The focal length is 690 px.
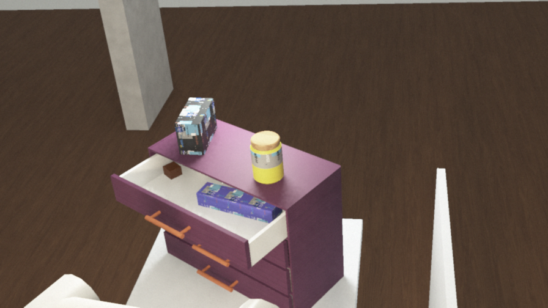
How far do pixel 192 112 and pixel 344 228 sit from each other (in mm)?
550

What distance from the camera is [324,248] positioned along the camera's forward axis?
63.66 inches

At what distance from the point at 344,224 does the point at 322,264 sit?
0.300 meters

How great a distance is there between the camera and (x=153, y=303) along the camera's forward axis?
1.708 meters

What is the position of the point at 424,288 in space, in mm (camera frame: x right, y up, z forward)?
(611, -544, 2799)

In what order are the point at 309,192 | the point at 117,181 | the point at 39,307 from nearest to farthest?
1. the point at 39,307
2. the point at 309,192
3. the point at 117,181

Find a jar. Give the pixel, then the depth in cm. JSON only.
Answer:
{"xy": [266, 157], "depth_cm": 148.1}

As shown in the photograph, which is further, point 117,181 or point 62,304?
point 117,181

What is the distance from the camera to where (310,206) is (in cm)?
151.1

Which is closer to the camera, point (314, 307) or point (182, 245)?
point (314, 307)

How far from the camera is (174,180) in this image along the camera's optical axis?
170.7 cm

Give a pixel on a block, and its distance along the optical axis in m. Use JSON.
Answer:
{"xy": [172, 170], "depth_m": 1.702}

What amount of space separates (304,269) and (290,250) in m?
0.096

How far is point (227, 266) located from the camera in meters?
1.619

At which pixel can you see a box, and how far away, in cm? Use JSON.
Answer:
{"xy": [196, 126], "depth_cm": 160.6}

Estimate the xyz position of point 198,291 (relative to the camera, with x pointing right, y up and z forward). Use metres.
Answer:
(-0.189, -0.346, 1.731)

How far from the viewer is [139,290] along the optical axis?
1.751 meters

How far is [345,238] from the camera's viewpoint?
73.34 inches

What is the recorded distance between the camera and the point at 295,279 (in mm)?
1555

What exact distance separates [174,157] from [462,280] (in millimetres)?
1626
